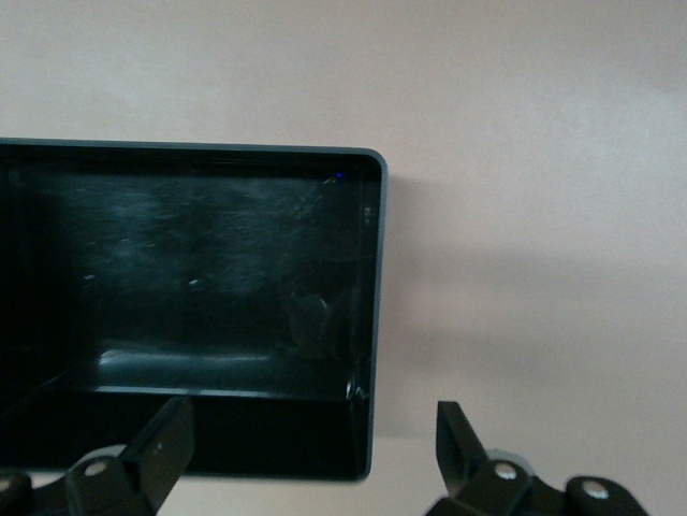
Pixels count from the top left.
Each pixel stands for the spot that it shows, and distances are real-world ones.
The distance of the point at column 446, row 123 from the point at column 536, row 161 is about 84 mm.
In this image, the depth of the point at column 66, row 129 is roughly 346 mm.
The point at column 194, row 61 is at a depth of 335 mm.
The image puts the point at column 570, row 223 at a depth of 362 mm.
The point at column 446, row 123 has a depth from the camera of 345 mm.
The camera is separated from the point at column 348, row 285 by 371 mm.
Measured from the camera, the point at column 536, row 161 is 352 mm away.
